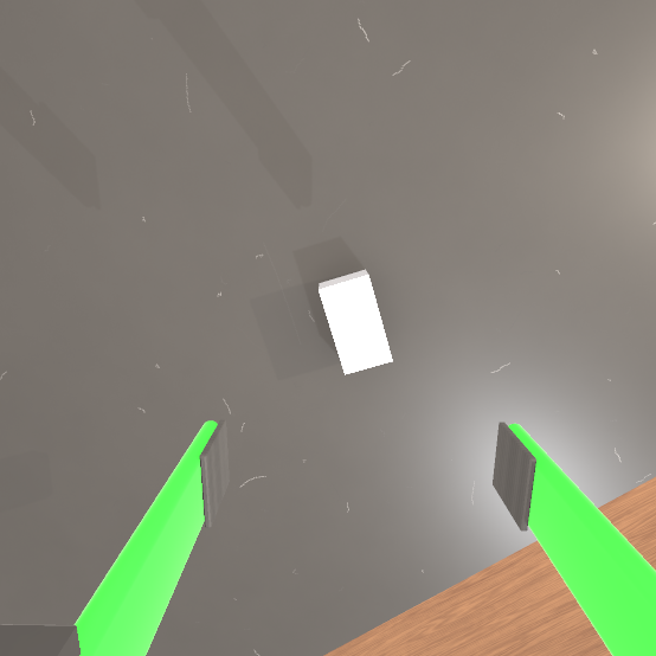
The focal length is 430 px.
proximity winner the spot at pixel (555,580) vs the spot at pixel (593,89):
The spot at pixel (593,89)
depth of the block located at (355,321):
216 mm
depth reading for the spot at pixel (559,351):
241 mm
closest to lens, the spot at pixel (158,29) or the spot at pixel (606,407):
The spot at pixel (158,29)
the spot at pixel (187,264) depth value:
229 mm
the spot at pixel (403,346) distance from viewpoint:
241 mm
